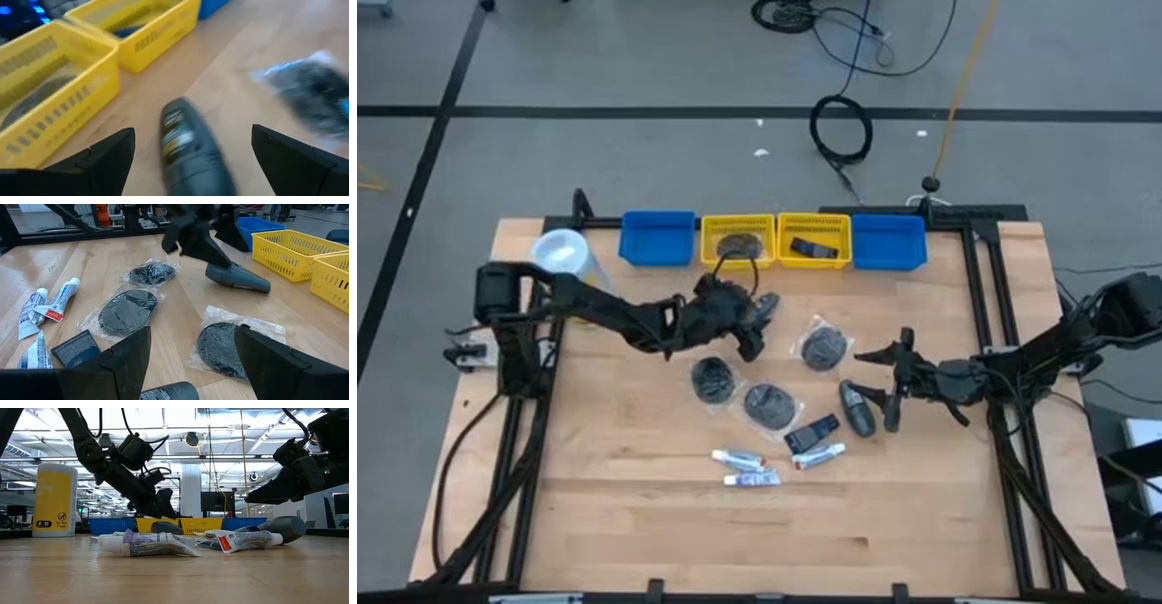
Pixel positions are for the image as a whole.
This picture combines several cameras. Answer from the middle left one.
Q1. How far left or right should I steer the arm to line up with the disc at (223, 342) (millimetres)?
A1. Right 46 mm.

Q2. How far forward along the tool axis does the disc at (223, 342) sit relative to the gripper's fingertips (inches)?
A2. Approx. 3.2 in.

